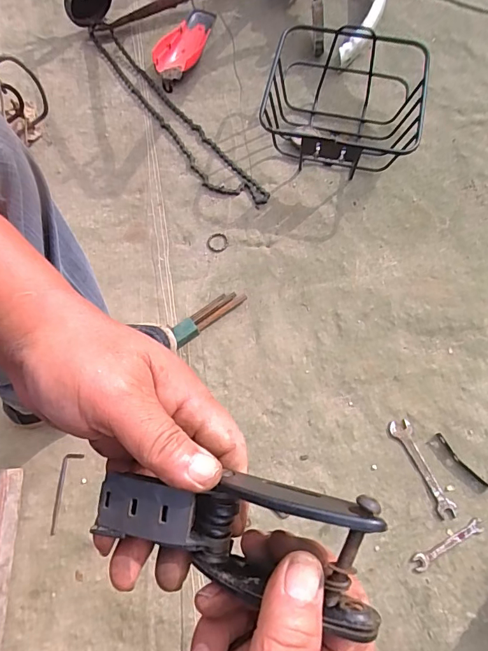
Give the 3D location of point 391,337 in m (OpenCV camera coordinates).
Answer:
(0.241, 0.019, 0.693)

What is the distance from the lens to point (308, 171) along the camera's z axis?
0.770 metres

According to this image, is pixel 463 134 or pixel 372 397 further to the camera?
pixel 463 134

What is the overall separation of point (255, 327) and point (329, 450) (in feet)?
0.737

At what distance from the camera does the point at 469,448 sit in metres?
0.639

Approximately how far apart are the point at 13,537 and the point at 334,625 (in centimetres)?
60.7

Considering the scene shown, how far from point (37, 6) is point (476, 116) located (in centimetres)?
95.7

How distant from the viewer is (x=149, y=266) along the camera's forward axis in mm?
734

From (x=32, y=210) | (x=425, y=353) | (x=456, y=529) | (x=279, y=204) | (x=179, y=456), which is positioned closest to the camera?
(x=179, y=456)

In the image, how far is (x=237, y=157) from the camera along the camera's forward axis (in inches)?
30.70

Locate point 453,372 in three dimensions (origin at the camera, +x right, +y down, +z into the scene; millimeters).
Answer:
(334, 76, 675)

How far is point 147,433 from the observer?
18.8cm

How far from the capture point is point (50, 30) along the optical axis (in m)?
0.897

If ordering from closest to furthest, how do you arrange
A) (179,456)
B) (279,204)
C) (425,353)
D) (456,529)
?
(179,456) → (456,529) → (425,353) → (279,204)

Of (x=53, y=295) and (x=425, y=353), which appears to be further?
(x=425, y=353)

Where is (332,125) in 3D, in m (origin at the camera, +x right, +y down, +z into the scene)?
(0.164, -0.369, 0.782)

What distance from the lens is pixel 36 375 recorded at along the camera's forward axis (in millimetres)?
190

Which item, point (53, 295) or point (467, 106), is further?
point (467, 106)

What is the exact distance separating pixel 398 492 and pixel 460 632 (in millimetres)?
188

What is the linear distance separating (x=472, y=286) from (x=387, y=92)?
1.324 feet

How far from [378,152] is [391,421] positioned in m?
0.476

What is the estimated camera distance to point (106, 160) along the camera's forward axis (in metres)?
0.804

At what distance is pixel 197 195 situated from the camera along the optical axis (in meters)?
0.769
